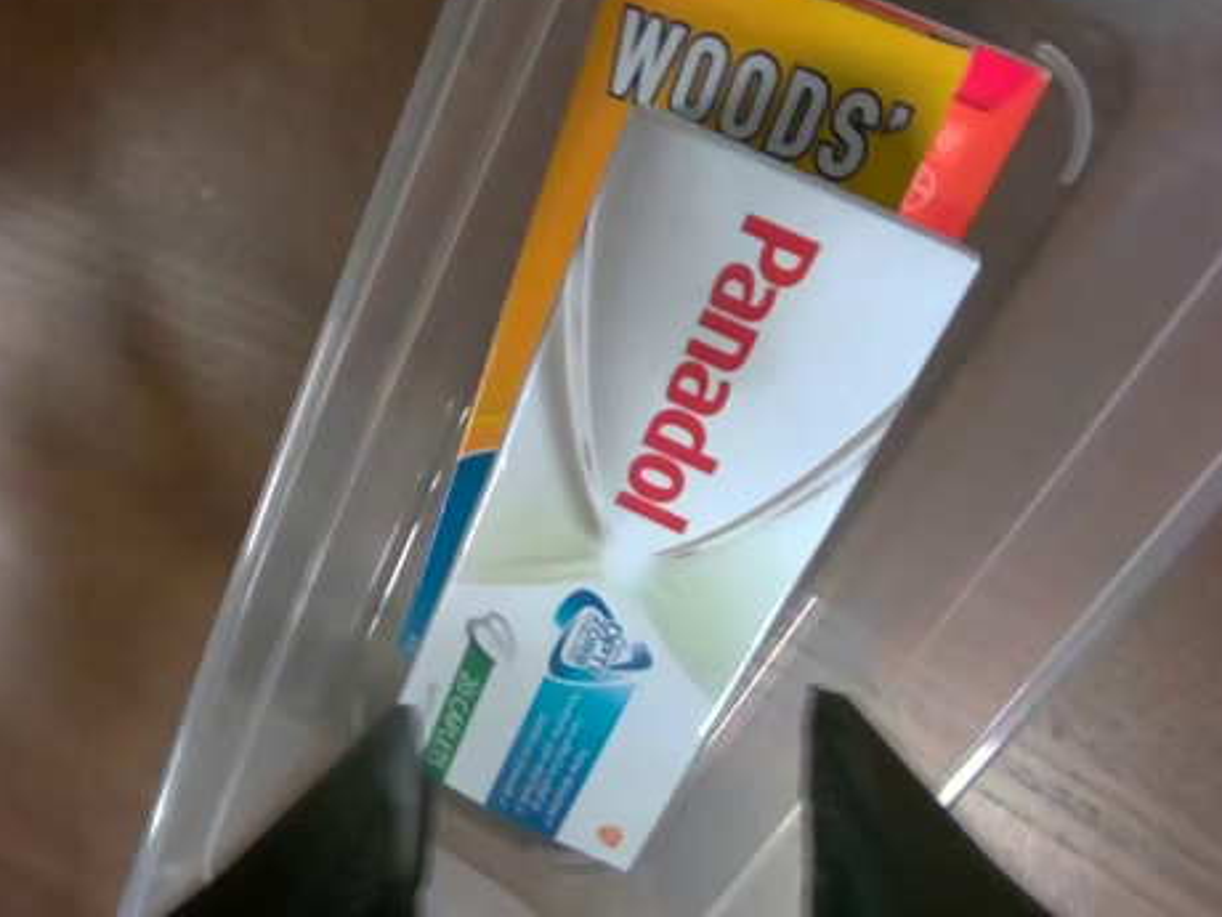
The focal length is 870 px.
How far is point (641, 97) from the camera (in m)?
0.137
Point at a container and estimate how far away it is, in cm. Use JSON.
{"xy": [1202, 237], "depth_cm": 20.1}
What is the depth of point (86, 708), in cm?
32.4
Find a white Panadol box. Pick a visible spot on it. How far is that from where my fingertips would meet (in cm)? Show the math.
Where the fingertips would meet: at (574, 752), depth: about 9.5 cm
White Panadol box: at (758, 301), depth: about 11.9 cm
Ahead = object depth - fingertip depth = 11.9 - 9.5 = 2.4 cm
Right of the fingertips: about 2.5 cm
Down from the fingertips: about -5.3 cm
Distance = sqrt(ahead^2 + right^2 + down^2) = sqrt(2.4^2 + 2.5^2 + (-5.3)^2) = 6.3 cm
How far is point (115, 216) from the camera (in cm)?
25.9
